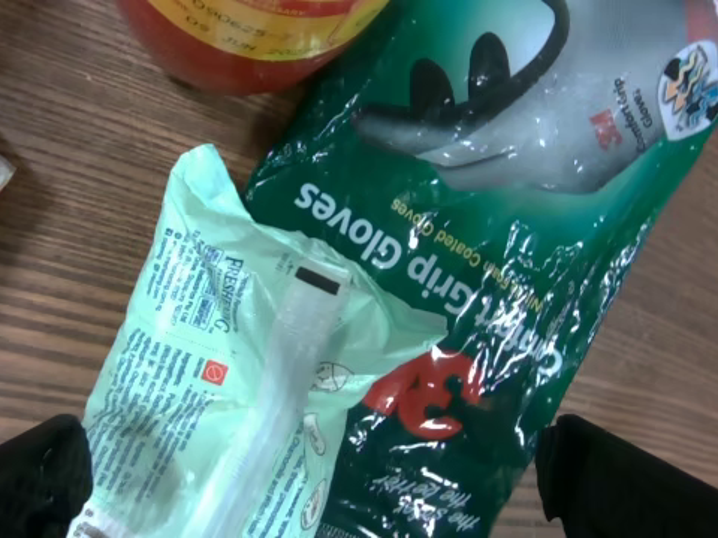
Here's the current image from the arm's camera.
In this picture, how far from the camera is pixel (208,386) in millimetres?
115 mm
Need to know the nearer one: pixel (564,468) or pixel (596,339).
Pixel (564,468)
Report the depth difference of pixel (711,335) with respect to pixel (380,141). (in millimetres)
94 mm
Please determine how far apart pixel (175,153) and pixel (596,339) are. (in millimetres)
177 mm
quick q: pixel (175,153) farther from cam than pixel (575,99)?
No
